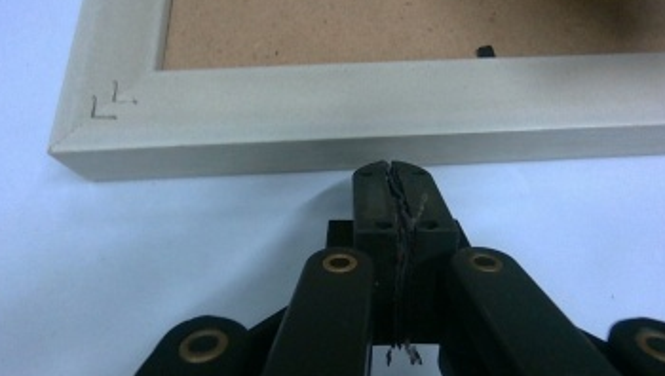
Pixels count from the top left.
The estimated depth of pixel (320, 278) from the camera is 71 mm.
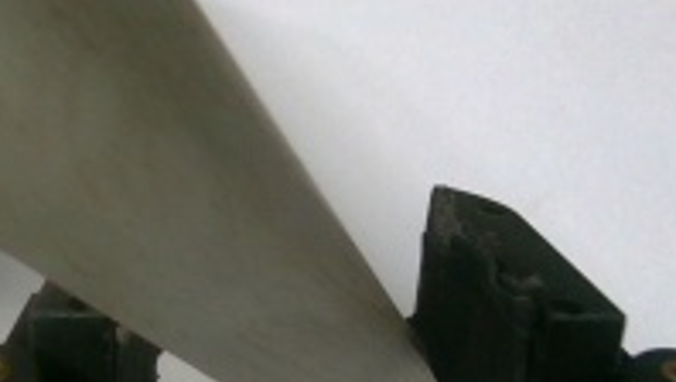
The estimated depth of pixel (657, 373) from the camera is 73 mm.
